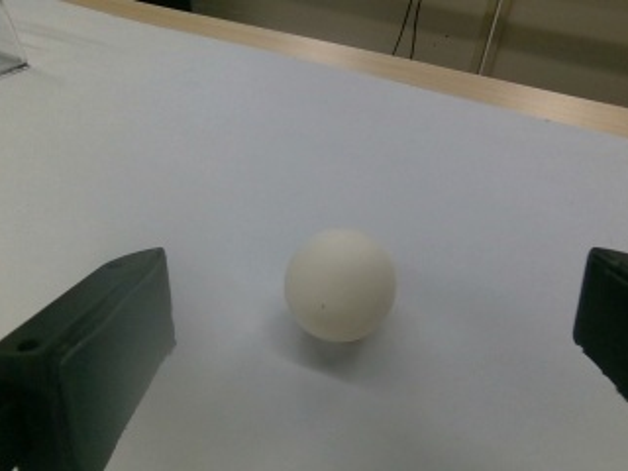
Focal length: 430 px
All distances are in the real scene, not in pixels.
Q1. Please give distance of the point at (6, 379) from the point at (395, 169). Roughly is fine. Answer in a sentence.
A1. The segment joining the point at (6, 379) and the point at (395, 169) has a length of 214 millimetres.

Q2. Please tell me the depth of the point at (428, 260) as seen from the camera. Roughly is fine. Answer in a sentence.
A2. In camera coordinates, the point at (428, 260) has a depth of 192 millimetres.

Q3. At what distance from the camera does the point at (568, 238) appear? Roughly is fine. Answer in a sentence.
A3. Seen from the camera, the point at (568, 238) lies at a depth of 202 millimetres.

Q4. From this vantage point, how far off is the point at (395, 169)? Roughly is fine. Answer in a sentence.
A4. The camera sees the point at (395, 169) at a depth of 243 millimetres.

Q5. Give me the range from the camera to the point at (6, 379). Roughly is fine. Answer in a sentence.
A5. Along the camera's viewing axis, the point at (6, 379) is 53 millimetres out.

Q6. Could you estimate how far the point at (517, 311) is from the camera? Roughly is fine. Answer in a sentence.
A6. In camera coordinates, the point at (517, 311) has a depth of 171 millimetres.

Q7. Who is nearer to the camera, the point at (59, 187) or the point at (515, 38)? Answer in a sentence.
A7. Measured from the camera, the closer of the point at (59, 187) and the point at (515, 38) is the point at (59, 187).

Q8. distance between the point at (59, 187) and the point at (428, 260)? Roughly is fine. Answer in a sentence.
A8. From the point at (59, 187) to the point at (428, 260) it is 191 millimetres.

